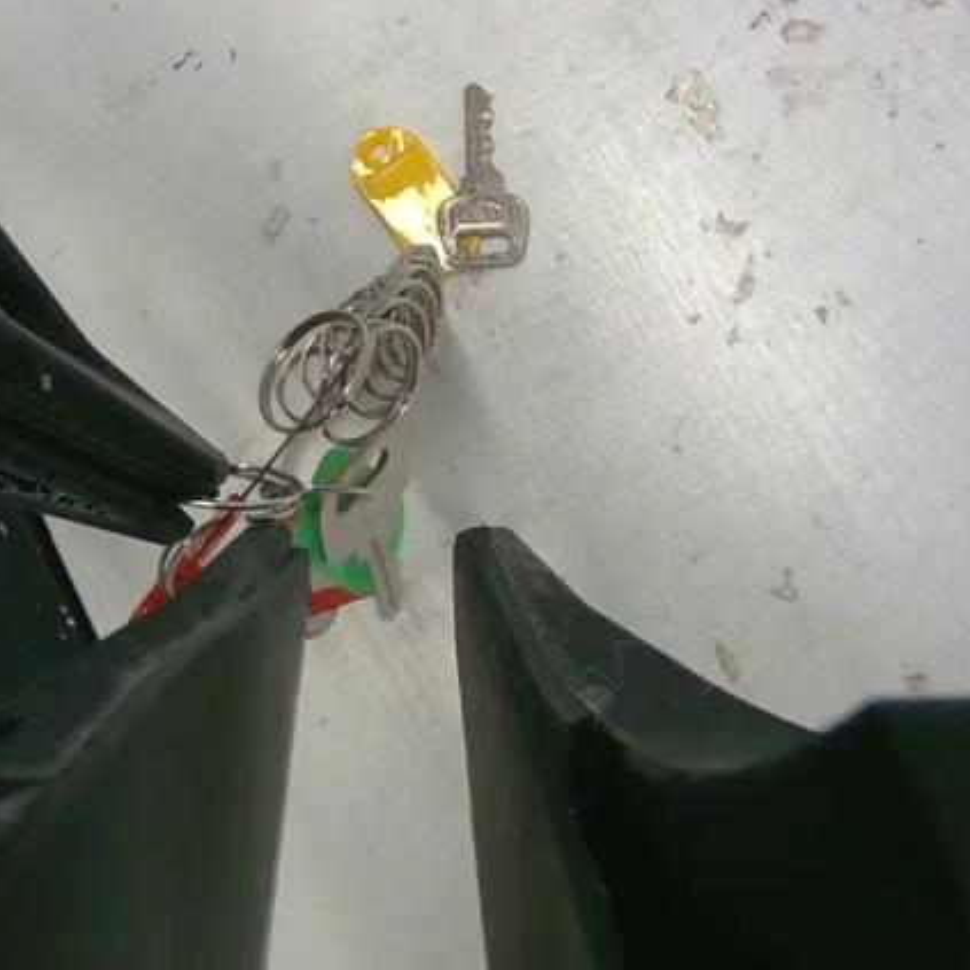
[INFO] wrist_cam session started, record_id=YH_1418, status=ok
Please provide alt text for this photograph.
Dark gripper jaws are positioned around a bunch of items joined by metal rings on a pale, scuffed surface.
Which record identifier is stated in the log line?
The record identifier stated in the log line is YH_1418.
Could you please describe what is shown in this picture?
The picture shows keys, coloured tags and a chain of metal rings on a light, marked surface, with dark gripper fingers at the bottom and another dark gripping tool at the left.
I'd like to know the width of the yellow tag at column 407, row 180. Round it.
2 centimeters.
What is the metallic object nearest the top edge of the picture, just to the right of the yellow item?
A metal key
